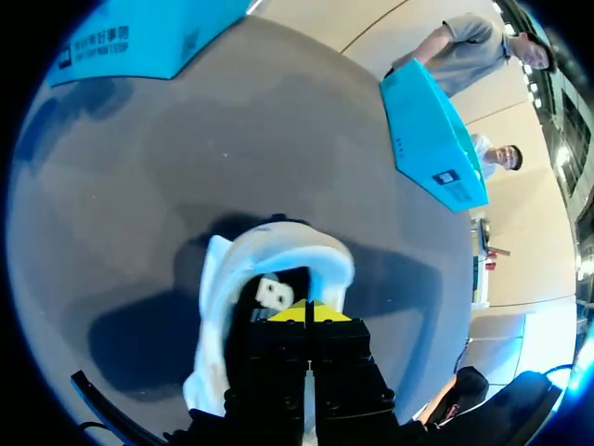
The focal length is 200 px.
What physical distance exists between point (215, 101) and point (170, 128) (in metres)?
0.066

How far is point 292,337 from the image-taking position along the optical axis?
6.9 centimetres

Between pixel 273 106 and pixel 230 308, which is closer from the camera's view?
pixel 230 308

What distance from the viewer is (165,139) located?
0.146 meters

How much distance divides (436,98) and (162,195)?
0.455m

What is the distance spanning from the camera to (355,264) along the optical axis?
250mm

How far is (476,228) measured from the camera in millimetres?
1203

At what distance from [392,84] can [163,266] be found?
0.575 meters

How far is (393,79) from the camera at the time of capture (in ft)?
1.193

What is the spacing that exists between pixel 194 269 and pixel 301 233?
0.123 m

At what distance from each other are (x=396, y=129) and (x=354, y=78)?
0.161 m

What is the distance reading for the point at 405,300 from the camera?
0.993ft

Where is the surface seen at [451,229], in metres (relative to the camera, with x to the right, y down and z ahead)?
(0.435, 0.001, 0.488)

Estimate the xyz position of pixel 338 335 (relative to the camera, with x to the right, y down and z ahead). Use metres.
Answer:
(0.012, 0.044, 0.072)

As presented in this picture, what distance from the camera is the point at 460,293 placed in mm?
500

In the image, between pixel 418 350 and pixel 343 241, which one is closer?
pixel 343 241

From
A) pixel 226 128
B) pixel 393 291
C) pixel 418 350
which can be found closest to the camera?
pixel 226 128

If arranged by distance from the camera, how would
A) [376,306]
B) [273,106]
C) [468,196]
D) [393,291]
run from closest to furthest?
1. [273,106]
2. [376,306]
3. [393,291]
4. [468,196]

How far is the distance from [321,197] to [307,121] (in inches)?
4.56

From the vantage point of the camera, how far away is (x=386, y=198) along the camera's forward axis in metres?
0.310

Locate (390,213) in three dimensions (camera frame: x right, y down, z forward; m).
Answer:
(0.135, -0.026, 0.310)

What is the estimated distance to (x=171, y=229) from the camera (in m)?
0.144
